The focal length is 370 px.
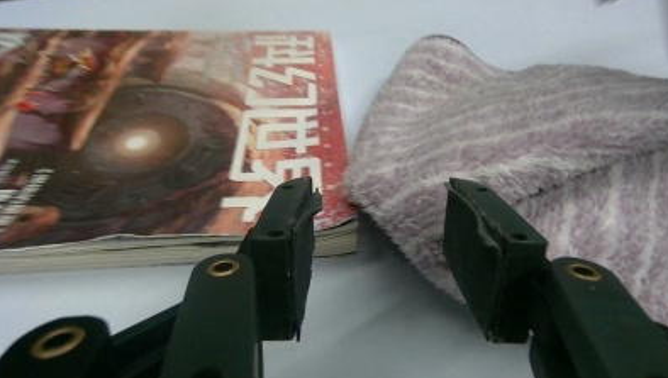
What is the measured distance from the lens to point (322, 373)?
0.401ft

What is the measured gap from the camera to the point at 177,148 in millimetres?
179

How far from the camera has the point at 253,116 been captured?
0.199 m

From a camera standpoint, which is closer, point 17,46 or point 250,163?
point 250,163

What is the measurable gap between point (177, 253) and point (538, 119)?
0.149 metres

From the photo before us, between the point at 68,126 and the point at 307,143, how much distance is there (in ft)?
0.400

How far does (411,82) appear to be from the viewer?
0.194m

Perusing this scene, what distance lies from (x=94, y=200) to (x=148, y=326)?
11.2cm

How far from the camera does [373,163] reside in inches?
6.05

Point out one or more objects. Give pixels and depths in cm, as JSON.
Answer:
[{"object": "glossy red-and-brown paperback magazine", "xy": [155, 143], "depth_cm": 18.1}]

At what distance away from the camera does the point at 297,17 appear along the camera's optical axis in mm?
296

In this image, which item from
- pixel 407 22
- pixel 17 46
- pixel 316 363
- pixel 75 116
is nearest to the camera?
pixel 316 363

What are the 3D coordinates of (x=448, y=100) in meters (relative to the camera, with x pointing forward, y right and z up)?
(0.187, 0.059, 0.045)

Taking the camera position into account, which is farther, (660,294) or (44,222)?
(44,222)

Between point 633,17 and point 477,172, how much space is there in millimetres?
337

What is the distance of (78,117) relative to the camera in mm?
194

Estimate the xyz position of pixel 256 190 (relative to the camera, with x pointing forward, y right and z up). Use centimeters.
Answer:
(15.8, -3.3, -0.1)

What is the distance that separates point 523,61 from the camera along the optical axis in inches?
10.38
